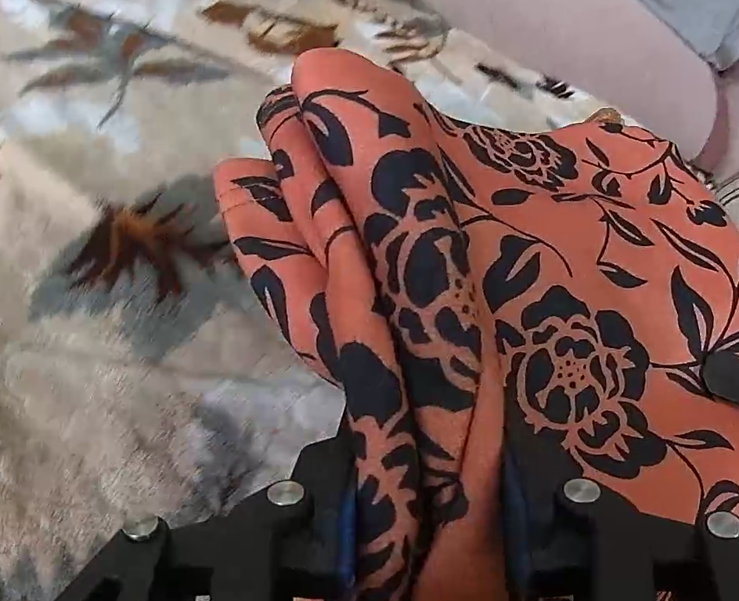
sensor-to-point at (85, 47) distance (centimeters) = 26.7
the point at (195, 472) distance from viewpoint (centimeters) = 18.4
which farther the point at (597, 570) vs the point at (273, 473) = point at (273, 473)
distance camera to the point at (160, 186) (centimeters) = 25.0
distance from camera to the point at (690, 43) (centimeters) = 61.2
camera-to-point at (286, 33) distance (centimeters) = 36.5
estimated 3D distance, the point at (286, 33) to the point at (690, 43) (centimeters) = 71.2
